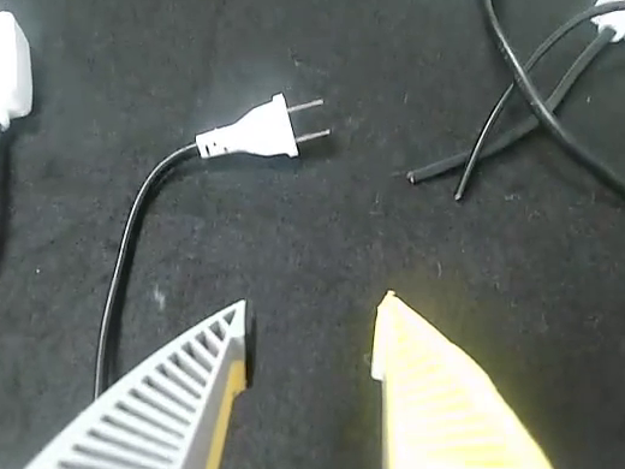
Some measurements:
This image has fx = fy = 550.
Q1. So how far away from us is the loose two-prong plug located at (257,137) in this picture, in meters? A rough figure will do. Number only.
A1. 0.21

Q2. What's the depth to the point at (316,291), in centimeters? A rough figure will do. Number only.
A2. 19

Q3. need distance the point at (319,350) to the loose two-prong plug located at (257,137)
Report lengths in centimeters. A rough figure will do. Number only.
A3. 9

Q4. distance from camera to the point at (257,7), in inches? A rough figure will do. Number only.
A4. 11

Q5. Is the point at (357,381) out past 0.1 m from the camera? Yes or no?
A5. Yes

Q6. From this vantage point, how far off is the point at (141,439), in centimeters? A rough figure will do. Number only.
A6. 9

